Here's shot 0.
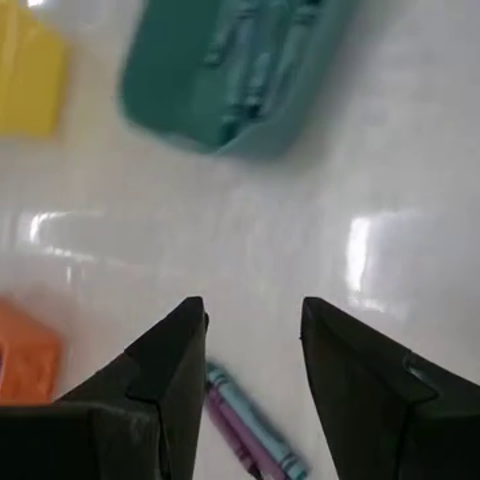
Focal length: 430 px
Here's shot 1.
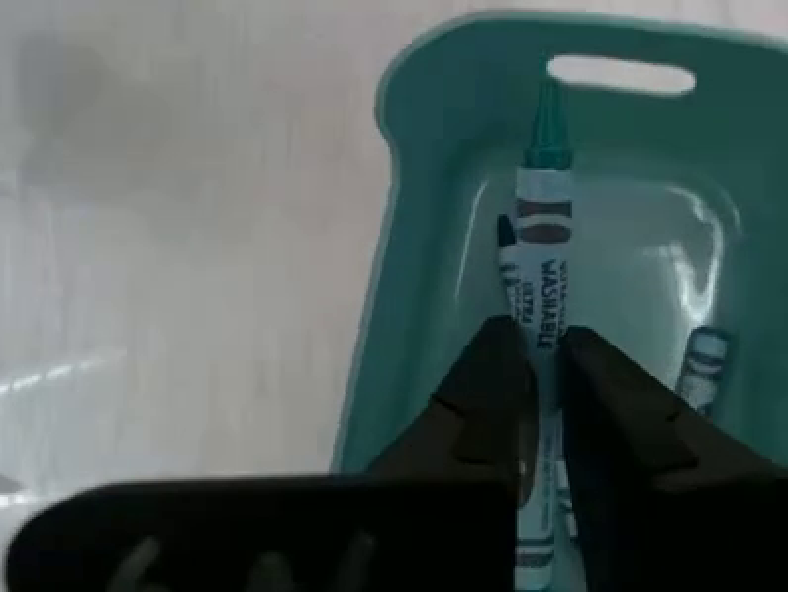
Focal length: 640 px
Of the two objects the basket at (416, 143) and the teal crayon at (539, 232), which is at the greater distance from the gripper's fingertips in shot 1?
the basket

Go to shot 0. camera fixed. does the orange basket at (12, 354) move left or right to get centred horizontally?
right

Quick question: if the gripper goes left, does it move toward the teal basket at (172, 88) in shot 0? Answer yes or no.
yes

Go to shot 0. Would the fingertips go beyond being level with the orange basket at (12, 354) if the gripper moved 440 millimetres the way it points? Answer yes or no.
yes

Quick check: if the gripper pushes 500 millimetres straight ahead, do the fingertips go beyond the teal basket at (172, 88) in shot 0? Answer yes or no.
yes

